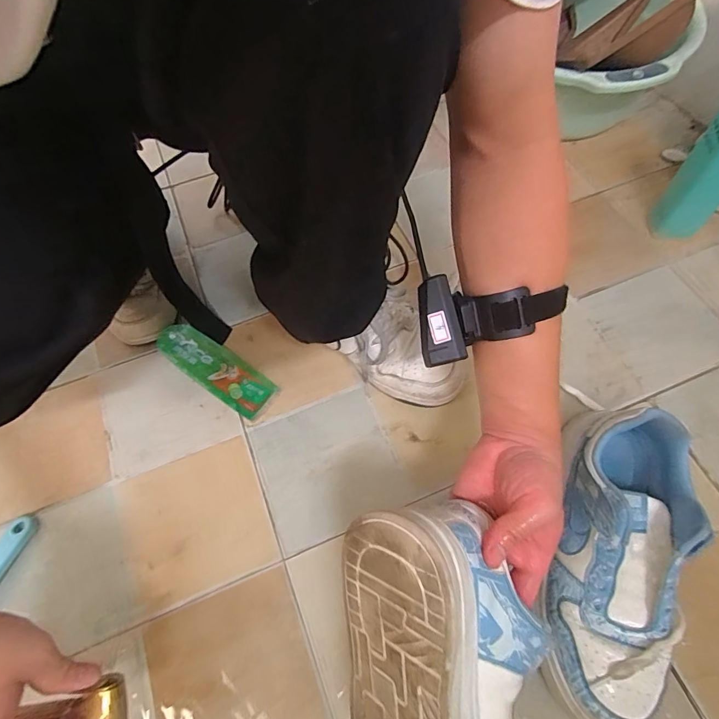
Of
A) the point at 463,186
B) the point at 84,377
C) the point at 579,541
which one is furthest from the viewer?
the point at 84,377

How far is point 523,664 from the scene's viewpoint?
0.938 feet

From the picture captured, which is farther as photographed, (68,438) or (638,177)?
(638,177)

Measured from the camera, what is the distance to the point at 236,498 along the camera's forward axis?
0.47 meters

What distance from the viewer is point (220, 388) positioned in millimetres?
518

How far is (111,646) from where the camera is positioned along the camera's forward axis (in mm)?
403

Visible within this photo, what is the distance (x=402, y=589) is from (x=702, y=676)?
0.36 meters

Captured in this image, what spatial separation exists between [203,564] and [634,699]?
1.308ft

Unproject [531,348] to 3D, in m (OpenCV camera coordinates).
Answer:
(0.131, -0.008, 0.320)

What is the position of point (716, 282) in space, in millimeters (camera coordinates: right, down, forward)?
(490, -106, 579)

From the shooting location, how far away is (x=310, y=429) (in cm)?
49.9

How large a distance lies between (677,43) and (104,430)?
92.1 centimetres

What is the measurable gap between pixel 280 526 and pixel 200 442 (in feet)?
0.46

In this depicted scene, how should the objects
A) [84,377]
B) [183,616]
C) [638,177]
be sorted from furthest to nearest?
[638,177], [84,377], [183,616]

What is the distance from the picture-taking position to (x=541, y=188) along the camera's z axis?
0.29 metres

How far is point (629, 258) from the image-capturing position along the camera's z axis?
61.9 centimetres

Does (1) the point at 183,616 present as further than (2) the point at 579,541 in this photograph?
Yes

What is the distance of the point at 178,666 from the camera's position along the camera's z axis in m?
0.39

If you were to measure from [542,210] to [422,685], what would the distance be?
322 mm

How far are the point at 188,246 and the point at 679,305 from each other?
0.70m

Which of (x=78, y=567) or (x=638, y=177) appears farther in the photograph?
(x=638, y=177)

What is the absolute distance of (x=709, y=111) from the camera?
2.412 ft

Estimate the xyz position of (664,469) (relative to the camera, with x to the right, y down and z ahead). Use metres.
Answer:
(0.282, 0.102, 0.385)
